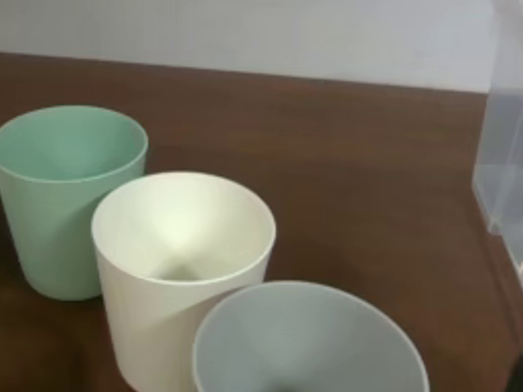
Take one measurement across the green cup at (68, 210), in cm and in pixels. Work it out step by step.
Physical size ≈ 10.4 cm
Edges: (68, 106), (68, 299)
Size in pixels = 299 - 106 = 193 px
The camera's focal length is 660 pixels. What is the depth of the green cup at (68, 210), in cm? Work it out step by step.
Distance = focal length · physical size / size in pixels = 660 · 10.4 / 193 = 35.6 cm
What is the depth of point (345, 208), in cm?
43.9
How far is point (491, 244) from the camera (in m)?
0.41
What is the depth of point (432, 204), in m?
0.45
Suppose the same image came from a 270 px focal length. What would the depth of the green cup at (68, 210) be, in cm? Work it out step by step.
Distance = focal length · physical size / size in pixels = 270 · 10.4 / 193 = 14.5 cm
